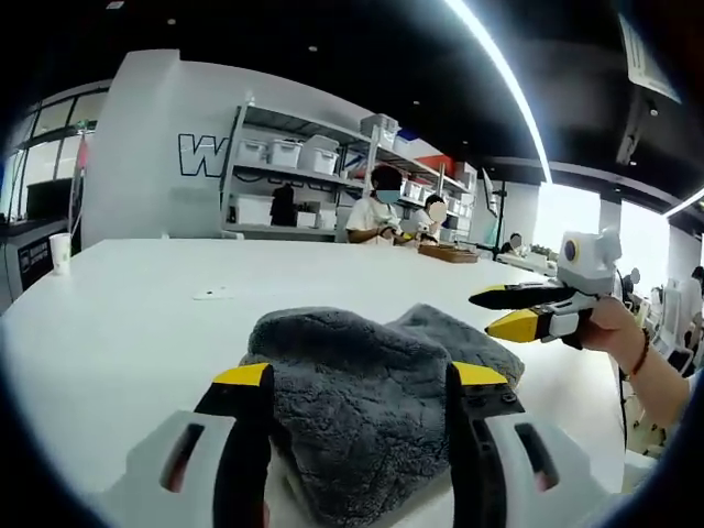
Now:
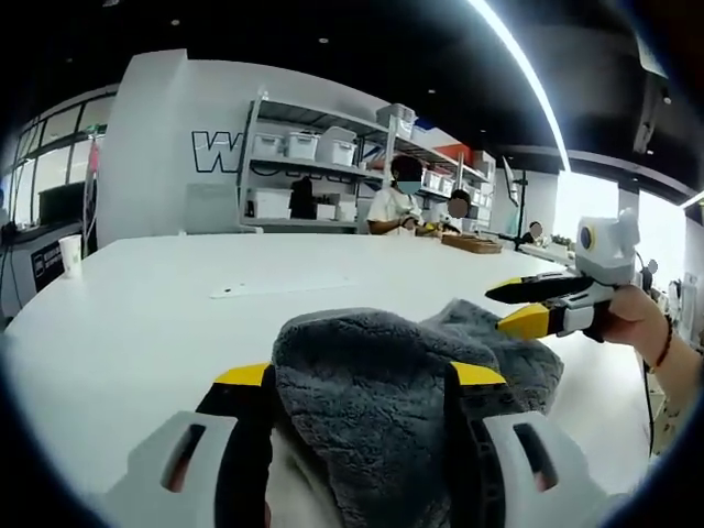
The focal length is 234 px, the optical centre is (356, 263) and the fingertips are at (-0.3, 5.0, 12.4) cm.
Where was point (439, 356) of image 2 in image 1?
[393, 351]
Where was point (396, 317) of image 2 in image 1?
[355, 316]
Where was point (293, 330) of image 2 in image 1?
[265, 324]
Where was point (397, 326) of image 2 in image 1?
[355, 323]
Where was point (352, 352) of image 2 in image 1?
[316, 344]
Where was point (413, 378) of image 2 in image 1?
[366, 368]
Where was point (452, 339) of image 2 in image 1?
[408, 337]
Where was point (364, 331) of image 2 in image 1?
[326, 326]
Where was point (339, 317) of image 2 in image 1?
[304, 313]
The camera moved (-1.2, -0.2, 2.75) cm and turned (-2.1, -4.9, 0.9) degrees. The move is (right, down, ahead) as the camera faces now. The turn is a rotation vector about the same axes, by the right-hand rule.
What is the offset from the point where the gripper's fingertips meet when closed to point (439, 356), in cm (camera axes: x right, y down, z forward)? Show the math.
Same point in image 1: (393, 351)
Lens distortion: too large to triangulate
Depth by eye ~ 13.8 cm
Right of the camera ~ 5.5 cm
Down from the camera ~ 6.1 cm
From the fingertips = (right, down, depth) - fingertips = (5.5, 6.1, 13.8) - (-0.3, 5.0, 12.4) = (5.8, 1.1, 1.4) cm
Would the fingertips close on that exact spot? no
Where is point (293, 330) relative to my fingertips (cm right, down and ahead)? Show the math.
Same point in image 1: (265, 324)
Lens distortion: small
With the camera's turn undone = (265, 324) rotated by (2.1, 4.9, -0.9) degrees = (289, 315)
Parallax in y = 315 - 330 = -15 px
Pixels from centre = 315 - 263 = 52 px
Depth = (focal length * move down - pixels from centre * move ahead) / parallax = (234 * (-0.2) - 52 * 2.75) / (-15) = (-46.8 - 143) / (-15) = -189.8 / (-15) = 12.7 cm
Right of the camera ~ -3.6 cm
Down from the camera ~ 3.8 cm
From the fingertips = (right, down, depth) - fingertips = (-3.6, 3.8, 12.7) - (-0.3, 5.0, 12.4) = (-3.3, -1.2, 0.3) cm
Would the fingertips close on that exact spot? maybe
